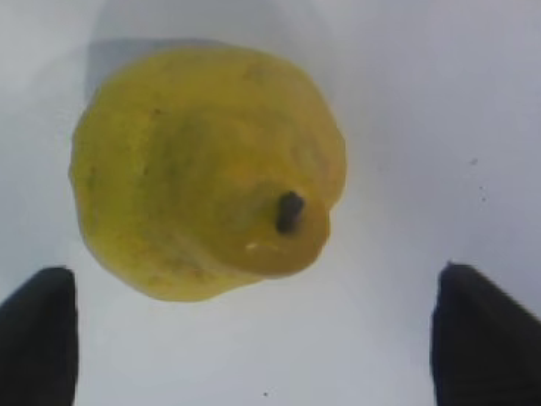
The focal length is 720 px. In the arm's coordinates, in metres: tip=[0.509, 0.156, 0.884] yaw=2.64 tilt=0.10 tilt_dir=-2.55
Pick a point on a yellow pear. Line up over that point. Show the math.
Yellow pear: pixel (208, 172)
Spot straight below the gripper: (249, 251)
Error right in the image ≈ -0.009 m
Error up in the image ≈ 0.014 m
Image right, in the arm's axes = (cos(yaw), sin(yaw)) = (cos(2.64), sin(2.64)) = (-0.877, 0.481)
Image up, in the arm's axes = (-sin(yaw), cos(yaw)) = (-0.481, -0.877)
Move = error right × image right + error up × image up = -0.009 × (-0.877, 0.481) + 0.014 × (-0.481, -0.877) = (0.001, -0.017) m
Target = tip + move = (0.509, 0.156) + (0.001, -0.017) = (0.510, 0.139) m
Length of the move = √(0.001² + (-0.017)²) = 0.017 m
Lined up already (within 0.02 m)? 0.017 < 0.02, so yes
